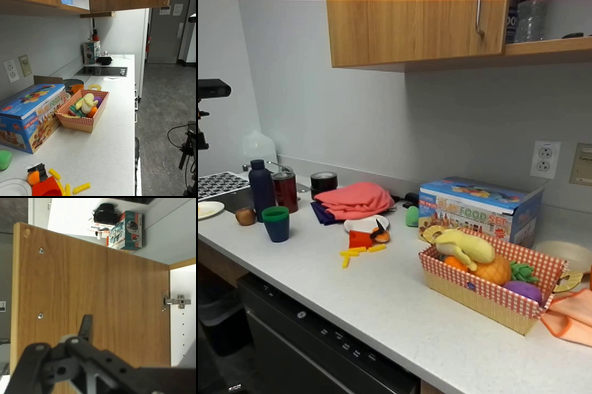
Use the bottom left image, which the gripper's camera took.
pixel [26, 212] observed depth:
3491 millimetres
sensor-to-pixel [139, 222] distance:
1334 millimetres
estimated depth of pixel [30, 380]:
86 millimetres
